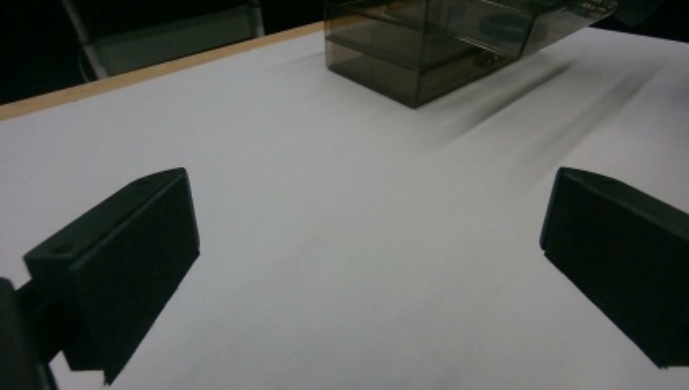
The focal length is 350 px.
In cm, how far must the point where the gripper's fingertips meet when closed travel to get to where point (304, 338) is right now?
9.4

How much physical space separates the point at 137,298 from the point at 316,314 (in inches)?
4.57

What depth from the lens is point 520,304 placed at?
0.176 meters

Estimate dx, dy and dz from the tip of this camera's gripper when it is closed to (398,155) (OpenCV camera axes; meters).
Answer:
(0.038, -0.027, 0.170)

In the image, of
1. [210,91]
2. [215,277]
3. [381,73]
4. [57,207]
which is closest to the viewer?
[215,277]

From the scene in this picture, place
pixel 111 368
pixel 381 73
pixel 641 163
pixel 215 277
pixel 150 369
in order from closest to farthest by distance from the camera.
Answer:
1. pixel 111 368
2. pixel 150 369
3. pixel 215 277
4. pixel 641 163
5. pixel 381 73

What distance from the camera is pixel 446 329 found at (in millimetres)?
167

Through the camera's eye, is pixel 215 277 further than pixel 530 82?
No

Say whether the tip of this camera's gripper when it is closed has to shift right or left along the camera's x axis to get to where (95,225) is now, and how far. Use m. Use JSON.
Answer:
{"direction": "left", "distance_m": 0.050}

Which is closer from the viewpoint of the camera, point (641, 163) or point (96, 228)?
point (96, 228)

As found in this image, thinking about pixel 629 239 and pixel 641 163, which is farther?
pixel 641 163

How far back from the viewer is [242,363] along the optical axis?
6.16 inches

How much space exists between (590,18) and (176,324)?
374mm

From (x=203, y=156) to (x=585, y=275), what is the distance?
0.874 ft

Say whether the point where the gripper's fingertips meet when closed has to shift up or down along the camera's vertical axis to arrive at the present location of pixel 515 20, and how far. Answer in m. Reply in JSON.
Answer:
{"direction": "up", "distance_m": 0.113}

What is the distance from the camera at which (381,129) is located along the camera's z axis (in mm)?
308

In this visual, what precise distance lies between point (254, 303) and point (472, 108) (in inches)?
10.48

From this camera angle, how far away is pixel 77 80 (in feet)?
4.672

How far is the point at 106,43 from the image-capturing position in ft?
4.585

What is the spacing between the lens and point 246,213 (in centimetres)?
23.0

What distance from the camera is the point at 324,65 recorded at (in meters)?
0.424

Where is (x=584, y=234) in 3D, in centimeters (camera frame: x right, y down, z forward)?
(5.3, 0.9, 7.8)

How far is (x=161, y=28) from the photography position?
1491 mm

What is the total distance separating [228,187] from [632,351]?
24.4 cm

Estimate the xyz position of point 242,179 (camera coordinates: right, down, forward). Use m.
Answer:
(-0.074, -0.012, 0.257)

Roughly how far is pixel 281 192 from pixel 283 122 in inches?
3.87

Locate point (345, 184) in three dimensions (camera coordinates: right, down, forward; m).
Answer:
(0.000, -0.008, 0.250)
